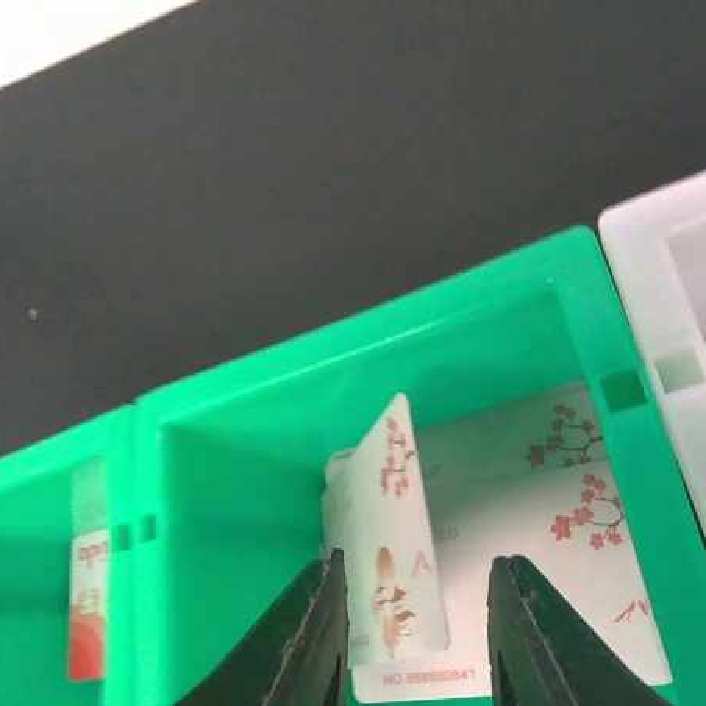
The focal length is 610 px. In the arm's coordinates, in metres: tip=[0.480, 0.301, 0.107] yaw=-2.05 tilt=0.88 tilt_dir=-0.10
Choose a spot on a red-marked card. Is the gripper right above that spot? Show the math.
Red-marked card: pixel (91, 547)
Where the gripper would land: (551, 593)
Offset right in the picture ~ -0.176 m
Offset up in the picture ~ 0.016 m
Picture right, in the arm's axes = (cos(yaw), sin(yaw)) = (cos(-2.05), sin(-2.05)) = (-0.461, -0.887)
Picture up, in the arm's axes = (-sin(yaw), cos(yaw)) = (0.887, -0.461)
Move = offset right * picture right + offset up * picture up = -0.176 * (-0.461, -0.887) + 0.016 * (0.887, -0.461) = (0.095, 0.149) m
New position = tip + move = (0.480, 0.301) + (0.095, 0.149) = (0.575, 0.450) m
Distance to move = sqrt(0.095**2 + 0.149**2) = 0.177 m
Lined up (within 0.02 m)? 0.177 >= 0.02, so no
